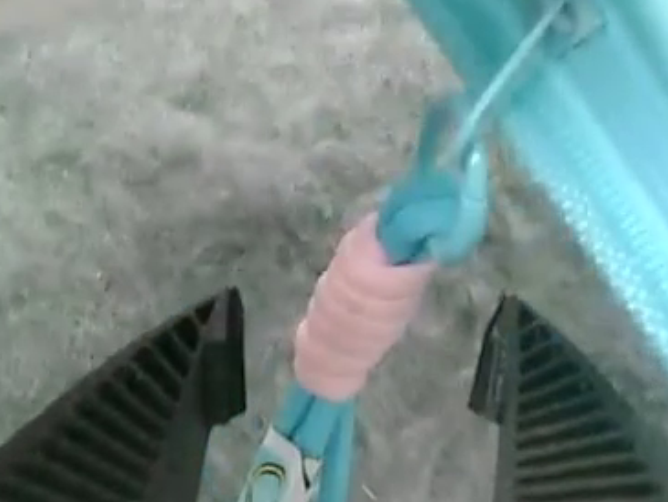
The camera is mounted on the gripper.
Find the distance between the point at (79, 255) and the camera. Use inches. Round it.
about 8 in

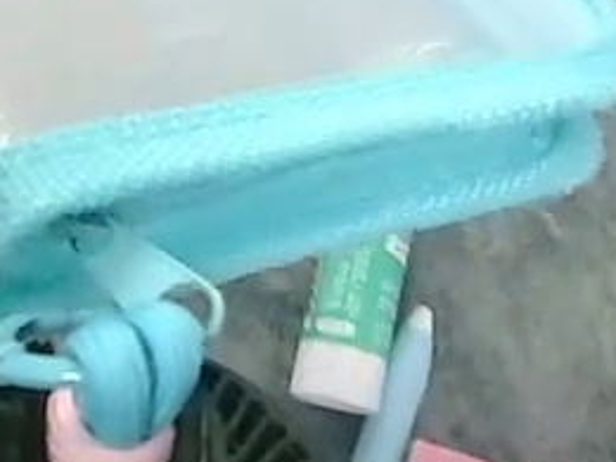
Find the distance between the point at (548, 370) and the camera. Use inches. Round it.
about 10 in

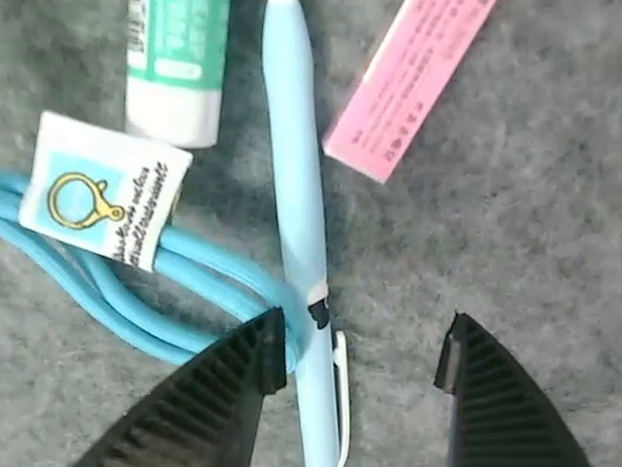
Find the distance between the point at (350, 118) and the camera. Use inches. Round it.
about 4 in

